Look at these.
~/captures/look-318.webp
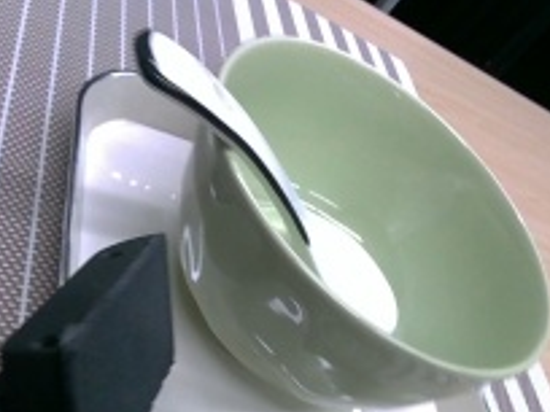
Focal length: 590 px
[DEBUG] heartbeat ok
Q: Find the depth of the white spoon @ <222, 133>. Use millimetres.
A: 126 mm.
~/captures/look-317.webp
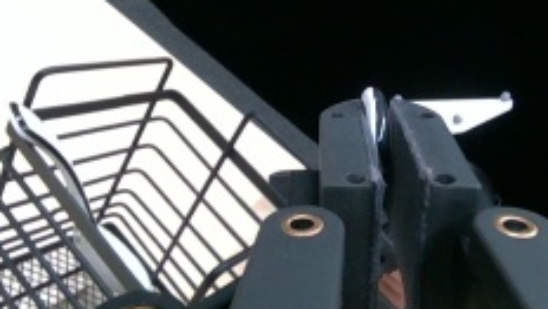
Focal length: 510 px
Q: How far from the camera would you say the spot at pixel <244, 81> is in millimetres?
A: 1549 mm.
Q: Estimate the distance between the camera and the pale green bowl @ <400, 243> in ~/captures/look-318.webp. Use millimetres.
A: 223 mm.
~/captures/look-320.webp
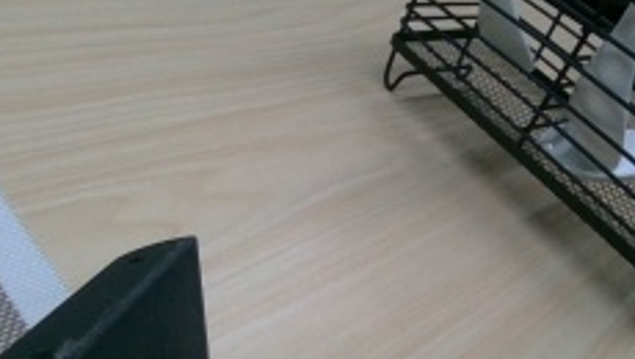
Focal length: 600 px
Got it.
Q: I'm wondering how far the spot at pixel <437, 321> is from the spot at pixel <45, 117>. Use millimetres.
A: 174 mm.
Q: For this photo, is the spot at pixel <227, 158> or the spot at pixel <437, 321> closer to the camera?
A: The spot at pixel <437, 321>.
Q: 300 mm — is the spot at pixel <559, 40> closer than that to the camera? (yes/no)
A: No.
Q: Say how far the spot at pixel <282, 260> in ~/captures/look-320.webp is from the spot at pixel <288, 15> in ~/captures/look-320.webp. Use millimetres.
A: 208 mm.
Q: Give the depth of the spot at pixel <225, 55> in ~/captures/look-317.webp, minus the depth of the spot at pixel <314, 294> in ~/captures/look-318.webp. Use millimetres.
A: 1440 mm.
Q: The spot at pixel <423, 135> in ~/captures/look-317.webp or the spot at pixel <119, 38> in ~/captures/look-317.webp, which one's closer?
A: The spot at pixel <423, 135> in ~/captures/look-317.webp.
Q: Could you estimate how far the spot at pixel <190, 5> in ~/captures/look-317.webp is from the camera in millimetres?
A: 1580 mm.
